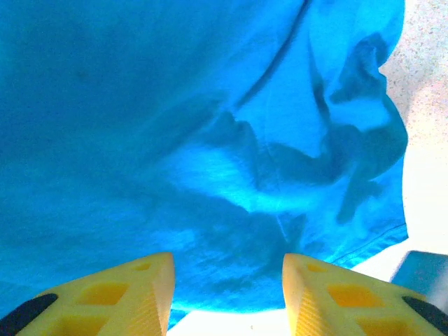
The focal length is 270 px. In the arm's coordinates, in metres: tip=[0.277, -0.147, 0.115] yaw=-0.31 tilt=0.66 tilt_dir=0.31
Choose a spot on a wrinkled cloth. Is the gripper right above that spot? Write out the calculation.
Wrinkled cloth: at (210, 140)
Spot straight below the gripper: (145, 205)
Error right in the image ≈ 0.048 m
Error up in the image ≈ 0.043 m
Image right, in the arm's axes = (cos(yaw), sin(yaw)) = (cos(-0.31), sin(-0.31)) = (0.952, -0.305)
Image up, in the arm's axes = (-sin(yaw), cos(yaw)) = (0.305, 0.952)
Move = error right × image right + error up × image up = 0.048 × (0.952, -0.305) + 0.043 × (0.305, 0.952) = (0.059, 0.026) m
New position = tip + move = (0.277, -0.147) + (0.059, 0.026) = (0.336, -0.121) m
Length of the move = √(0.059² + 0.026²) = 0.064 m
Lined up (within 0.02 m)? 0.064 ≥ 0.02, so no
